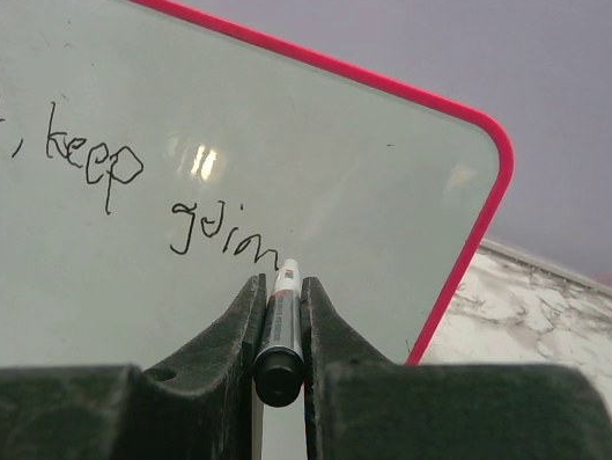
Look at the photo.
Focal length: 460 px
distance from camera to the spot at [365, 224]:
0.217 meters
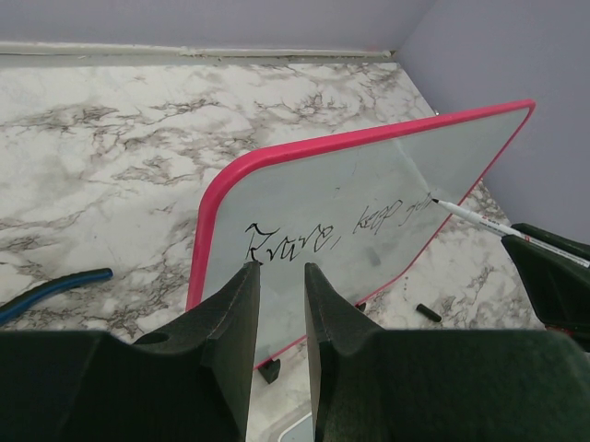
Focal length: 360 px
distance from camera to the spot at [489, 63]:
0.746 meters
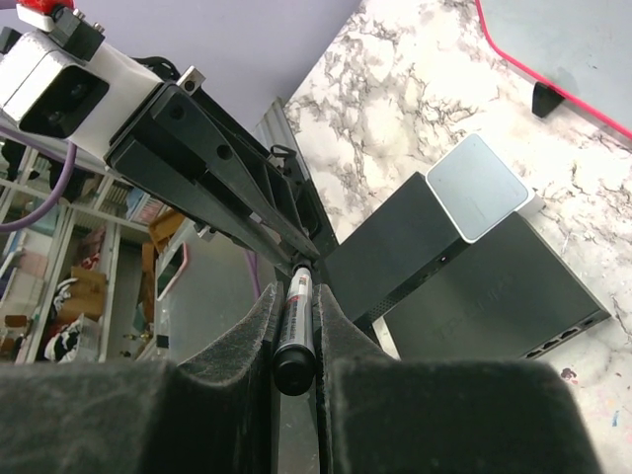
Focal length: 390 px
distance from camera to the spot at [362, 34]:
0.632 meters
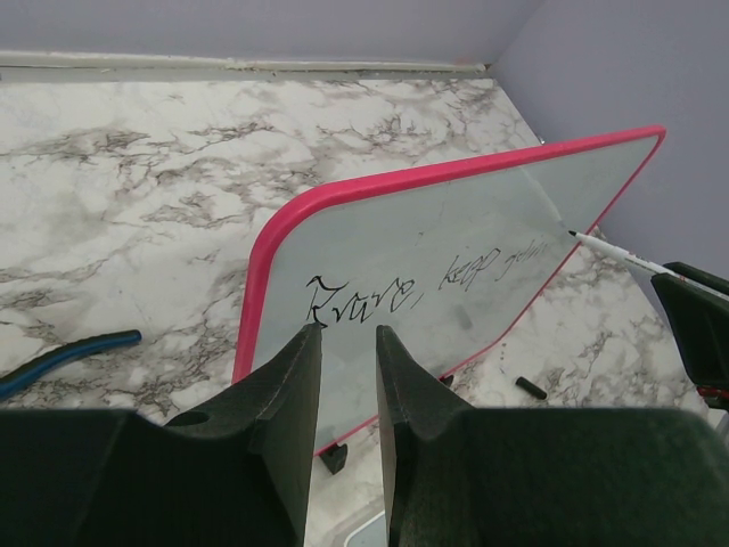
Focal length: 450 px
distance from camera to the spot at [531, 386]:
0.528 meters
